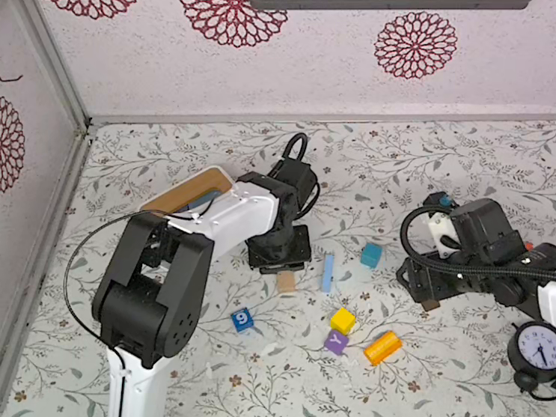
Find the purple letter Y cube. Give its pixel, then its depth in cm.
(335, 341), 90.3 cm
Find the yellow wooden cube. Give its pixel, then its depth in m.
(343, 322), 0.916 m
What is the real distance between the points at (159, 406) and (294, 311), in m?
0.346
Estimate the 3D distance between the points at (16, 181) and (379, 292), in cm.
69.7
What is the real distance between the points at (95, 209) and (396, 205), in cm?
58.9
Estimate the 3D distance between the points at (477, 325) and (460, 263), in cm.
24.0
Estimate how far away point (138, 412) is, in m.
0.595
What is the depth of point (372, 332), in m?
0.927
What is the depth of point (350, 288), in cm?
97.9
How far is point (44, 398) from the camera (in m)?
0.859
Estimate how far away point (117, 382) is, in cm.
58.7
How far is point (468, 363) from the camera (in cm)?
89.4
